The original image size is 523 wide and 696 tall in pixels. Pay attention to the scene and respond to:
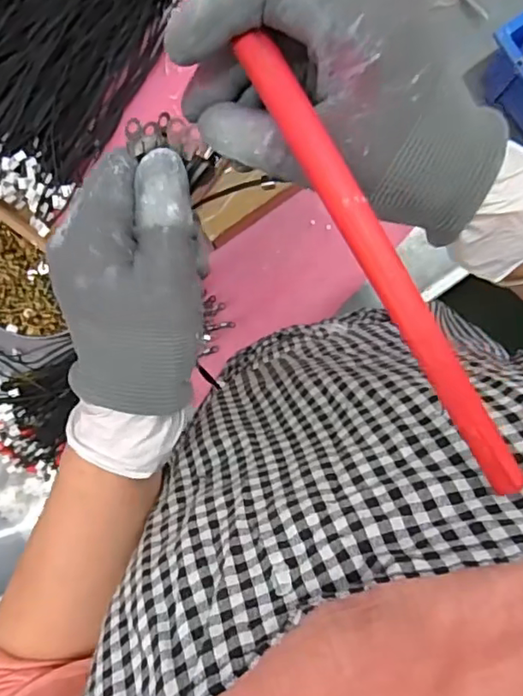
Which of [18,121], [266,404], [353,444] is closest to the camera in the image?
[353,444]

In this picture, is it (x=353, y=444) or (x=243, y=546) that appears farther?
(x=353, y=444)

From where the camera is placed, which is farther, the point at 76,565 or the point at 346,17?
the point at 76,565

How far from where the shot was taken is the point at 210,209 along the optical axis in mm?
543

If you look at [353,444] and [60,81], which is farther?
[60,81]

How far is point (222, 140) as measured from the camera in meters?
0.232

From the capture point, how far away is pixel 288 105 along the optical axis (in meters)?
0.205

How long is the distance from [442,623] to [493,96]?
1.751 ft

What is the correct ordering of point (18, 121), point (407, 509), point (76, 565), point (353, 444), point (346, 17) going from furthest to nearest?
1. point (18, 121)
2. point (76, 565)
3. point (353, 444)
4. point (407, 509)
5. point (346, 17)

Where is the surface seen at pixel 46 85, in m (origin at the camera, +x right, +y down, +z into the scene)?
(-0.183, -0.224, 0.489)

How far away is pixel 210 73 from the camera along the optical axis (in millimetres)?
227

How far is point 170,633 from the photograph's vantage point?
21.6cm

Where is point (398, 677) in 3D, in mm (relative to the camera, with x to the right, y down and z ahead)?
(43, 103, 181)

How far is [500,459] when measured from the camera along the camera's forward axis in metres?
0.199

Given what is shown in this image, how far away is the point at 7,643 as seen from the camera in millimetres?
311

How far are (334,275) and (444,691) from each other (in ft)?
1.465

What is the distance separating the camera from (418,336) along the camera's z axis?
203 millimetres

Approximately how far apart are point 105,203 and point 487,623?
205 mm

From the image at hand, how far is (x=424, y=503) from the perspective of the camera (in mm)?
212

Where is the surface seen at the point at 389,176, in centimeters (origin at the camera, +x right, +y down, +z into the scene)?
(4.8, -6.4, 21.3)

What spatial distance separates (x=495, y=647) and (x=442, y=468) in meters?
0.067

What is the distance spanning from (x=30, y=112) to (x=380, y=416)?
1.344 feet

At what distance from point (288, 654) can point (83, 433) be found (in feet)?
0.450
